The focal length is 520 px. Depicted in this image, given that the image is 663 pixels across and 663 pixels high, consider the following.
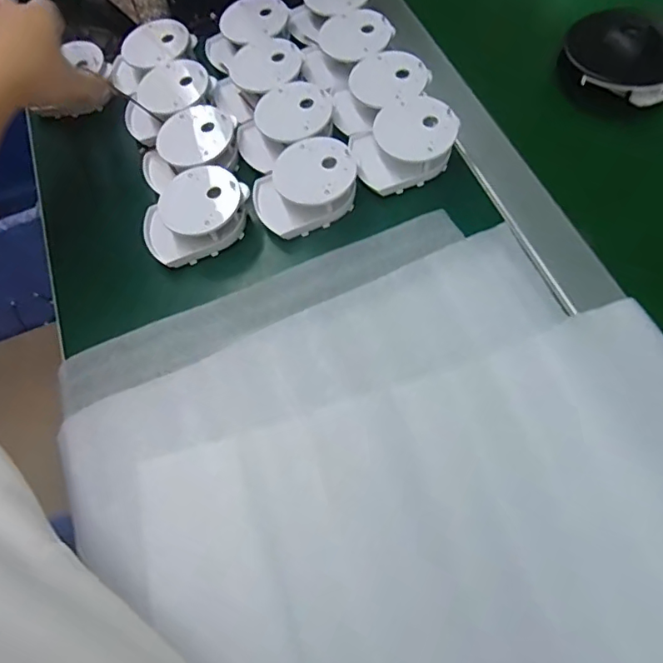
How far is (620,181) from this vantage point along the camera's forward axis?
673mm

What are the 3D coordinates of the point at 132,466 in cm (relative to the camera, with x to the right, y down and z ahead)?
(-12.8, 8.7, 33.2)

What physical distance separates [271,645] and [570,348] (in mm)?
251

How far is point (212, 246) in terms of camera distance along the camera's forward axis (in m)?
0.404

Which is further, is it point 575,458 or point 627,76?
point 627,76

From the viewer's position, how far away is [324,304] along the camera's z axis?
1.210 ft

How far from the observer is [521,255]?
1.224 feet

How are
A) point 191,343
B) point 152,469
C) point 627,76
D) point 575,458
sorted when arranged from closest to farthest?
point 575,458
point 152,469
point 191,343
point 627,76

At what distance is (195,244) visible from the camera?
401 mm

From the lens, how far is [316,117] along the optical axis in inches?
16.43

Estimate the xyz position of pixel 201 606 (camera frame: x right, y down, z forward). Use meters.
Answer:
(-0.074, 0.157, 0.293)

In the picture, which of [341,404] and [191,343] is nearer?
[341,404]

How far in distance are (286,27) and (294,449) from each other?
15.89 inches

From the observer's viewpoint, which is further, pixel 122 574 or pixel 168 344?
pixel 168 344

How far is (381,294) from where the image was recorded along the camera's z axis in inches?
14.25

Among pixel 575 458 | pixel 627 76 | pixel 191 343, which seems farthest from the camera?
pixel 627 76

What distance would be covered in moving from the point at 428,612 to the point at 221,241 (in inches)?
11.45

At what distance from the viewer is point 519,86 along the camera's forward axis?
0.704 meters

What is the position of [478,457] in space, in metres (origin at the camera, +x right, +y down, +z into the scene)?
(0.088, 0.076, 0.309)

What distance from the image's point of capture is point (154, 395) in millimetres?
353

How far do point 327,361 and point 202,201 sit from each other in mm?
158

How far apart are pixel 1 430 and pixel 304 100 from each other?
63.7cm

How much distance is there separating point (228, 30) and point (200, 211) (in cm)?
21.6
